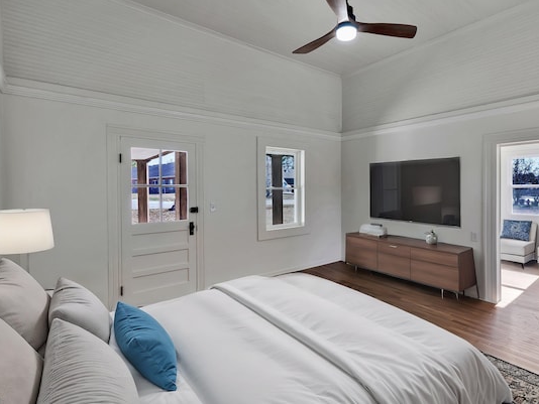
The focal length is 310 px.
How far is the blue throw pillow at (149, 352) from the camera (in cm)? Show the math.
Edges: (114, 312), (176, 381)
Real span ~ 39.8 cm
Span in the image = sqrt((176 - 114)**2 + (381 - 312)**2) = 93 px
Distance from the camera = focal length * real span / span in the image = 310 * 39.8 / 93 = 132.7 cm
